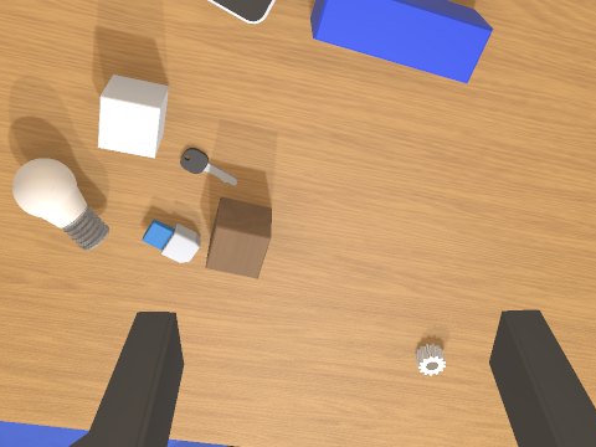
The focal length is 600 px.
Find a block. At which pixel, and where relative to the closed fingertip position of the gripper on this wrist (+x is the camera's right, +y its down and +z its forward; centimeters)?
(406,32), offset (5.3, -14.0, 19.3)

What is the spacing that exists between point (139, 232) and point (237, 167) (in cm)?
10.0

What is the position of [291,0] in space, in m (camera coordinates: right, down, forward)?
(-0.004, -0.141, 0.377)

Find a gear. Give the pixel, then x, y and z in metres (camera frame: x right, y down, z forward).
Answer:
[430, 359], at (0.121, 0.125, 0.548)

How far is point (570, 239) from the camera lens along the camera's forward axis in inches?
19.37

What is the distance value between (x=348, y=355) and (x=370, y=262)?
0.113m

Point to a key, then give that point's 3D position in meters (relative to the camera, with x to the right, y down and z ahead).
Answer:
[203,164], at (-0.070, -0.043, 0.440)

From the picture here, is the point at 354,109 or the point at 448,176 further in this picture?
the point at 448,176

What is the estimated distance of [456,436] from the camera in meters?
0.642

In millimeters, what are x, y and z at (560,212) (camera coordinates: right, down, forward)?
(210, -8, 476)

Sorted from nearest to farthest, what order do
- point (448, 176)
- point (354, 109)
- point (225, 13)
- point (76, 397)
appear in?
point (225, 13)
point (354, 109)
point (448, 176)
point (76, 397)

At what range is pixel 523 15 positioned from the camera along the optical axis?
38.6 cm

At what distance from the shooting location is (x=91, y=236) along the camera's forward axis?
1.451ft

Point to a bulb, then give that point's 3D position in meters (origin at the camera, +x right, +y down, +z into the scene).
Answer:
(57, 200), at (-0.165, -0.016, 0.414)

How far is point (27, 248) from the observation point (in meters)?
0.484

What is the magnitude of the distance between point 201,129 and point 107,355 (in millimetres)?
253

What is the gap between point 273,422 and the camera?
0.620m

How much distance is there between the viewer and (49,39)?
0.388 m

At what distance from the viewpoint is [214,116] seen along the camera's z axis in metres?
0.421

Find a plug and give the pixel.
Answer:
(173,241)

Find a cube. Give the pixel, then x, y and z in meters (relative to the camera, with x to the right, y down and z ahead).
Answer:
[132,116], at (-0.105, -0.068, 0.380)

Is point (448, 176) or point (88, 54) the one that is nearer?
point (88, 54)

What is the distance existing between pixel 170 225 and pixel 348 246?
0.472 feet
